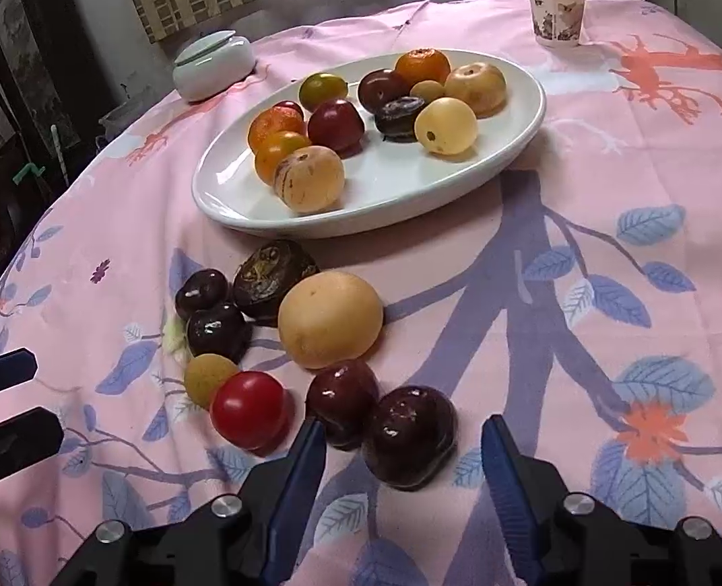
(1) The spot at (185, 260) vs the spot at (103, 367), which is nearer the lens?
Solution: The spot at (103, 367).
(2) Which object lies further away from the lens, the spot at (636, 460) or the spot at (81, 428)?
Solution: The spot at (81, 428).
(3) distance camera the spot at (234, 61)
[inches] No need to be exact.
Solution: About 22 inches.
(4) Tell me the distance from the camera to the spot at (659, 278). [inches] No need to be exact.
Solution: About 6 inches.
